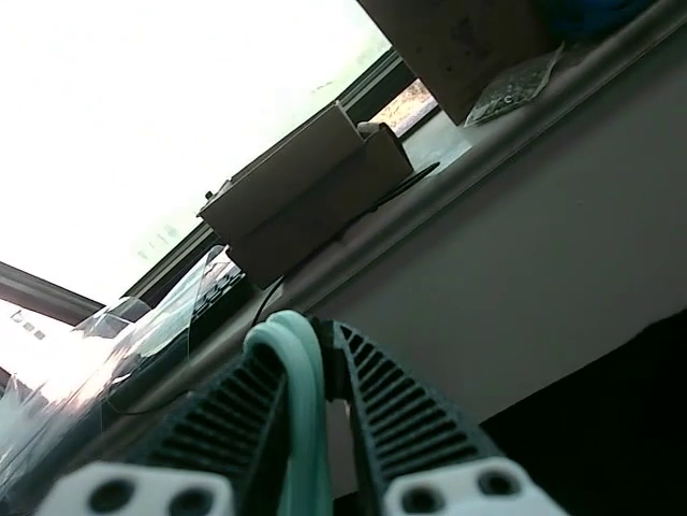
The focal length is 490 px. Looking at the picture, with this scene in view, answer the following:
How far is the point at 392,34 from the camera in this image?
0.403m

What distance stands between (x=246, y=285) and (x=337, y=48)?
1.401 feet

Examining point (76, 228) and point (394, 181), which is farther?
point (76, 228)

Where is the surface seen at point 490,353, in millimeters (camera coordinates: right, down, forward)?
(142, 99, 466)

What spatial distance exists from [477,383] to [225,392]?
42.8cm

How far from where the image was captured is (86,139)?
76.1cm

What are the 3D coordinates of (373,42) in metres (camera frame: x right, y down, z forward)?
(0.047, -0.307, 0.727)

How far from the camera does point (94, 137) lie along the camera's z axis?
2.501 feet

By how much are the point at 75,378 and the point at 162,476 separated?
0.613m

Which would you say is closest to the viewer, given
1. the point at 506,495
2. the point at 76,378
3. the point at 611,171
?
the point at 506,495

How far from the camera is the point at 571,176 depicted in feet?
1.256

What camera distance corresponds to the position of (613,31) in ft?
1.185

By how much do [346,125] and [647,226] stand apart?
0.852 feet

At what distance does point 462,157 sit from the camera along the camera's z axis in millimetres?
373

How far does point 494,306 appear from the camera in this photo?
440 millimetres

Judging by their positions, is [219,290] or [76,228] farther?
[76,228]

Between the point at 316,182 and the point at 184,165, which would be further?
the point at 184,165

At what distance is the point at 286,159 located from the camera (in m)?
0.398

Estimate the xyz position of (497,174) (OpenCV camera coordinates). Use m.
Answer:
(0.122, -0.058, 0.382)

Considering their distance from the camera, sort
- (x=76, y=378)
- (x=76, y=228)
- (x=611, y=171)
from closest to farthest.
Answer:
(x=611, y=171), (x=76, y=378), (x=76, y=228)

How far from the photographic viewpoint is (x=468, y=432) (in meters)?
0.090

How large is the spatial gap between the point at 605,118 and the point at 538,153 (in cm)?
5.4

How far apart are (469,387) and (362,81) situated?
1.480 ft
